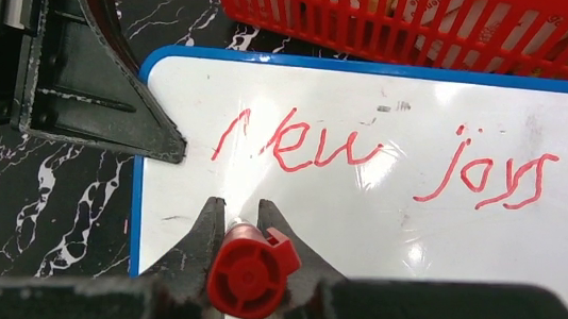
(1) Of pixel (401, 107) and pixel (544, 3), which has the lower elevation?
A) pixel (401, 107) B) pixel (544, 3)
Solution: B
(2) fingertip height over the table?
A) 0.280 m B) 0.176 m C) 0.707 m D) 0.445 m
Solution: B
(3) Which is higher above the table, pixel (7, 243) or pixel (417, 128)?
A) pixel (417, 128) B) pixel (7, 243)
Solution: A
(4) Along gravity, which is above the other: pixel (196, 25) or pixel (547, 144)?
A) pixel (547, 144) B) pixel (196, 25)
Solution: A
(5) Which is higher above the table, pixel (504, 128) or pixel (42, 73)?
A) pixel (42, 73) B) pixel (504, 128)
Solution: A
